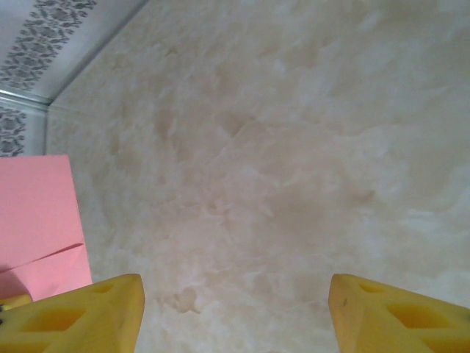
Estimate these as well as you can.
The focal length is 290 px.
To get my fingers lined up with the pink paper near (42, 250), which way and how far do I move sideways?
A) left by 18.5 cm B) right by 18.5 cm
A
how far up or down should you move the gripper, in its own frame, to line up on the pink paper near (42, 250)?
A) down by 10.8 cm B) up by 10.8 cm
A
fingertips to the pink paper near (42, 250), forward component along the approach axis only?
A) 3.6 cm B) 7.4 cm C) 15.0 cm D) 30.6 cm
C
